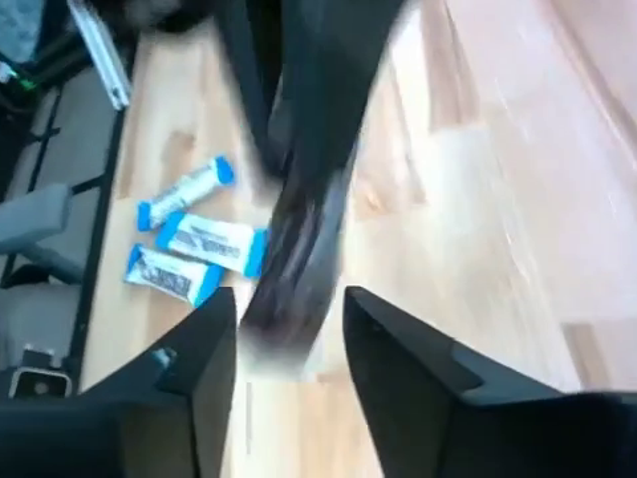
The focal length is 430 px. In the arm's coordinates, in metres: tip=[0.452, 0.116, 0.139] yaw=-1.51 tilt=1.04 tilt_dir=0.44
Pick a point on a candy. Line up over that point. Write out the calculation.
Candy: pixel (295, 252)
Spot straight below the gripper: (431, 403)
Gap right in the image ≈ 0.000 m
Gap up in the image ≈ 0.015 m
Image right, in the arm's axes = (cos(yaw), sin(yaw)) = (cos(-1.51), sin(-1.51)) = (0.061, -0.998)
Image up, in the arm's axes = (-sin(yaw), cos(yaw)) = (0.998, 0.061)
Move = gap right * image right + gap up * image up = 0.000 * (0.061, -0.998) + 0.015 * (0.998, 0.061) = (0.015, 0.001) m
Goal = tip + move = (0.452, 0.116) + (0.015, 0.001) = (0.467, 0.117) m
Distance to move = sqrt(0.015^2 + 0.001^2) = 0.015 m
Already lined up (within 0.02 m)? 0.015 < 0.02, so yes
